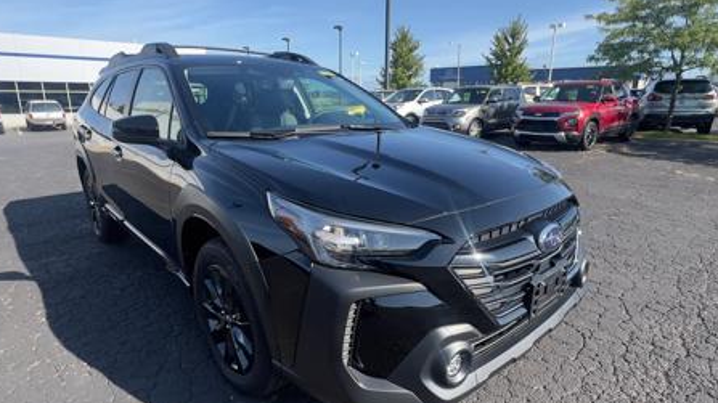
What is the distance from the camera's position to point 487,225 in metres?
1.94

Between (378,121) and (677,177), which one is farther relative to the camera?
(677,177)

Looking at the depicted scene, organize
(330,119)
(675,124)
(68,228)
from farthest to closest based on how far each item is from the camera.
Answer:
(675,124) > (68,228) > (330,119)

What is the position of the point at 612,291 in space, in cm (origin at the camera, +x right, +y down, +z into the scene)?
(202, 71, 366)

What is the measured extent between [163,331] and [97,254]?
1.97 meters

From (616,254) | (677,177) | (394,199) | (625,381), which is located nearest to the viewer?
(394,199)

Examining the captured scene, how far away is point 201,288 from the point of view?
2590 millimetres

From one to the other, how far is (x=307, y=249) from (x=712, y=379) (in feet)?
7.99

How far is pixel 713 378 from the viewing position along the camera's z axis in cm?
258

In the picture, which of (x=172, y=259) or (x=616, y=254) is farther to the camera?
(x=616, y=254)

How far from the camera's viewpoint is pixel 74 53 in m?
35.9

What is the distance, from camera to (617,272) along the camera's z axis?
4032mm

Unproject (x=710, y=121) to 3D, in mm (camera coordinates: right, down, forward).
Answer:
(10919, -2495, 14277)

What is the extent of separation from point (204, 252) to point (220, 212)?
31cm

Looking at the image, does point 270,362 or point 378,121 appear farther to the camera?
point 378,121

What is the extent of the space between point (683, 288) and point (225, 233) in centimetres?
363

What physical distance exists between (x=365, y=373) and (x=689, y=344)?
2.35 metres

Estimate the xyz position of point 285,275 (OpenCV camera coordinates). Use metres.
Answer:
(-0.31, 0.31, 1.92)

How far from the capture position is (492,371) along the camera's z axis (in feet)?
6.34

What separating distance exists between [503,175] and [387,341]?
107 centimetres

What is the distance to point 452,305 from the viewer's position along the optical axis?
181cm

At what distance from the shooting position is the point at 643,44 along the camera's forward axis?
1419cm

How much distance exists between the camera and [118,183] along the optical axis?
3853mm
